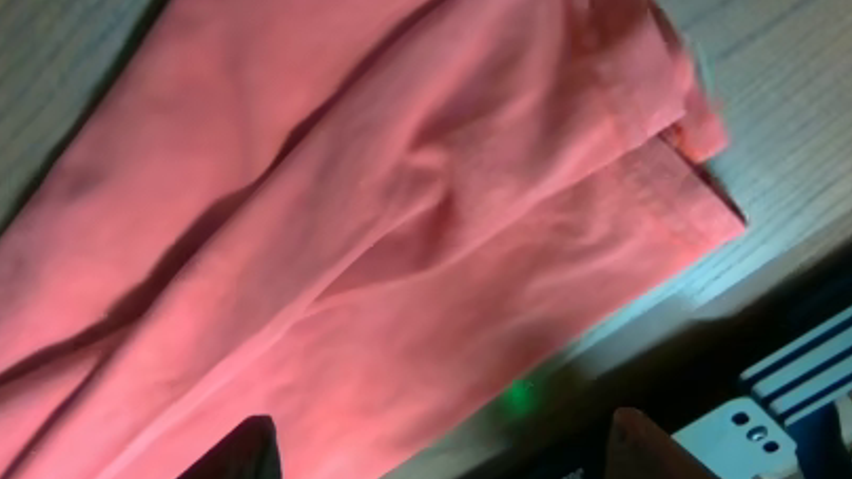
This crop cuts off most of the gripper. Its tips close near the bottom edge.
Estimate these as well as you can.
What's the horizontal offset of the red fabric at pixel 372,186 from the tool tip in this view?
left 18 millimetres
would 70 millimetres of forward travel leave the gripper short of the red fabric at pixel 372,186
Options: No | Yes
Yes
